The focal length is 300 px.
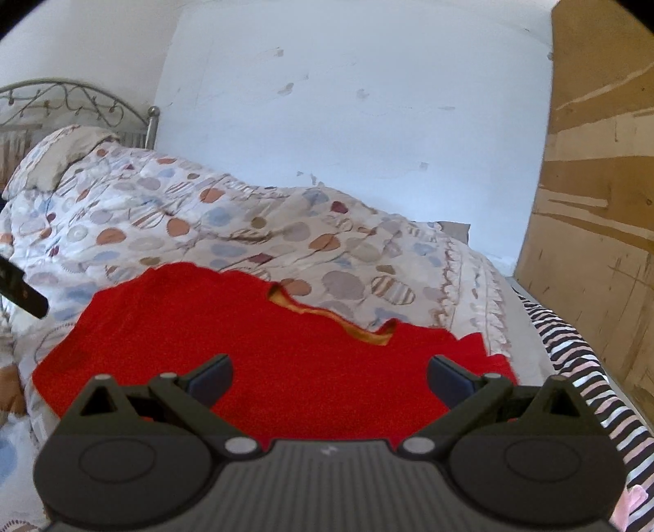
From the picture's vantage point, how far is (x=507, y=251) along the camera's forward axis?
4.510 feet

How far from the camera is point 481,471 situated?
0.044 m

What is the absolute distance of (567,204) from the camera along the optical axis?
3.048ft

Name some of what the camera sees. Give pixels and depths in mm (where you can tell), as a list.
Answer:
- spotted quilt [245,229]: 621 mm
- pillow [70,152]
- small red shirt [286,360]: 269 mm
- striped sheet [581,368]: 404 mm
- white wall [348,123]: 1373 mm
- metal headboard [74,102]

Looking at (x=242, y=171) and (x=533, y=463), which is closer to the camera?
(x=533, y=463)

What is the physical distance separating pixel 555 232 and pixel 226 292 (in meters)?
1.292

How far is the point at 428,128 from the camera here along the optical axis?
129.8cm

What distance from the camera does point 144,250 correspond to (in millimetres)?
467

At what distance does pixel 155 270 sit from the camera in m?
0.327

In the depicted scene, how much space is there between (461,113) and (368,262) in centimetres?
119.2

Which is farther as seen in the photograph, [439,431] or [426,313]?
[426,313]

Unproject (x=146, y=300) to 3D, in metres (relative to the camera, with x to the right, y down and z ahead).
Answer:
(-0.202, 0.017, 0.291)

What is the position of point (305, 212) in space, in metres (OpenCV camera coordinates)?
(-0.056, -0.165, 0.673)

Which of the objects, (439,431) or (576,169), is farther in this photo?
(576,169)

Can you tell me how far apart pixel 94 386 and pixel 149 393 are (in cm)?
1.9

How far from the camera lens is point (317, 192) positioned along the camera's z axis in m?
0.728

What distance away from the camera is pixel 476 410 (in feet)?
0.225

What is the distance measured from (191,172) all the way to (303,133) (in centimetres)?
85.8
